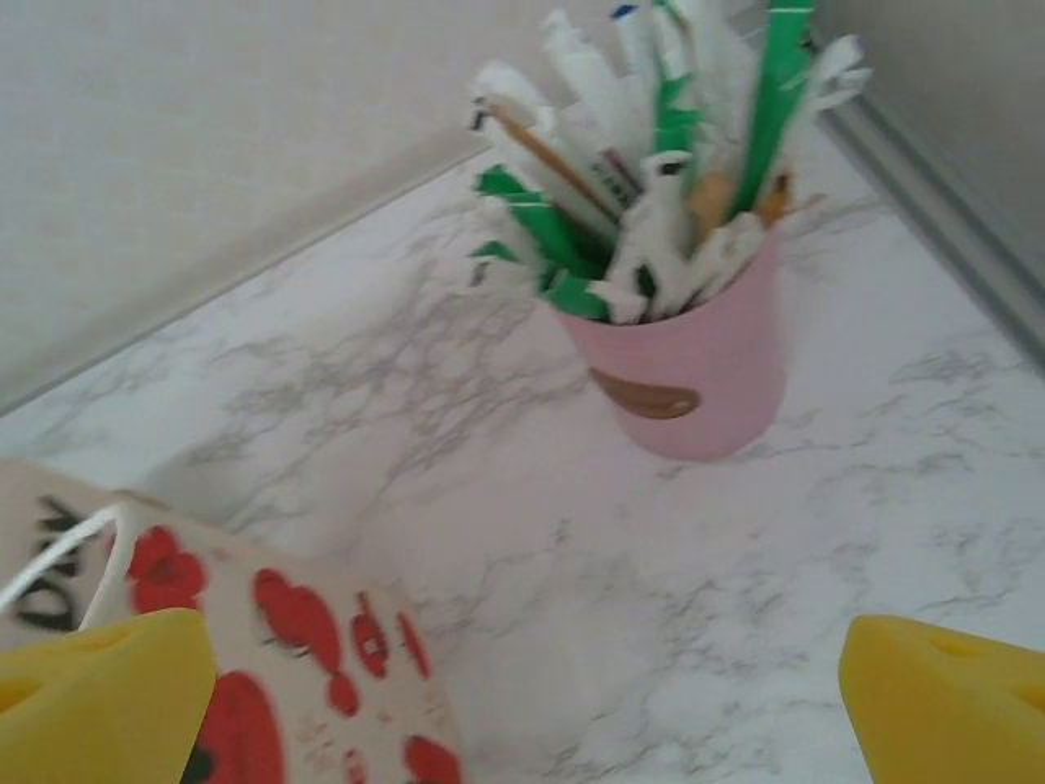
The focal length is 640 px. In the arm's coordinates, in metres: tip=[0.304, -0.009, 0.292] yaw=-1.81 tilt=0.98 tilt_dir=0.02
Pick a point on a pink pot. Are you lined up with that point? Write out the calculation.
Pink pot: at (691, 383)
Where the gripper would land if lowered straight down: (720, 721)
Gap right in the picture ≈ 0.015 m, ignoring height (the point only appears left of the landing spot because of the viewpoint)
Gap up in the picture ≈ 0.135 m
Picture right, in the arm's axes = (cos(yaw), sin(yaw)) = (cos(-1.81), sin(-1.81)) = (-0.237, -0.972)
Picture up, in the arm's axes = (-sin(yaw), cos(yaw)) = (0.972, -0.237)
Move = gap right * picture right + gap up * picture up = 0.015 * (-0.237, -0.972) + 0.135 * (0.972, -0.237) = (0.128, -0.047) m
New position = tip + move = (0.304, -0.009) + (0.128, -0.047) = (0.432, -0.056) m
Length of the move = sqrt(0.128^2 + (-0.047)^2) = 0.136 m
Lined up (within 0.02 m)? 0.136 >= 0.02, so no
